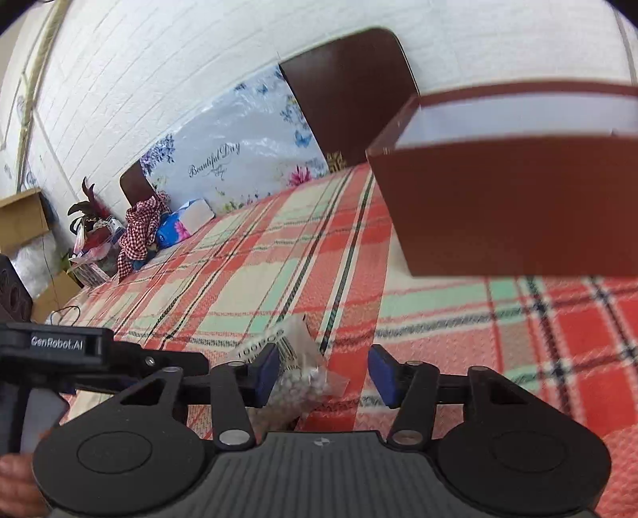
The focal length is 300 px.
Compute the depth of the floral pillow @ x=239, y=152 in camera coordinates. Use a full sentence.

Along the camera's viewing axis, the floral pillow @ x=239, y=152 is 0.564 m out.

Any idea how far the checked cloth @ x=140, y=231 is from the dark brown headboard @ x=351, y=104? Use a full sentence.

A string stretched from the checked cloth @ x=140, y=231 to the dark brown headboard @ x=351, y=104 would measure 0.560 m.

whether the checked cloth @ x=140, y=231 is farther from the viewer than the spot at pixel x=363, y=301
(Y/N)

Y

Is the dark brown headboard @ x=351, y=104 or is the spot at pixel x=341, y=330 the farther one from the camera? Use a full sentence.

In terms of distance to the camera, between the dark brown headboard @ x=351, y=104 and the spot at pixel x=341, y=330 the larger belongs to the dark brown headboard @ x=351, y=104.

Compared with the spot at pixel x=463, y=126, is the spot at pixel x=416, y=339 farther from the camera? (Y/N)

N

From this vantage point, how far off is the spot at pixel x=215, y=313? Use a full sentence.

The distance between the lens and the spot at pixel x=215, y=313 is 0.310 m.

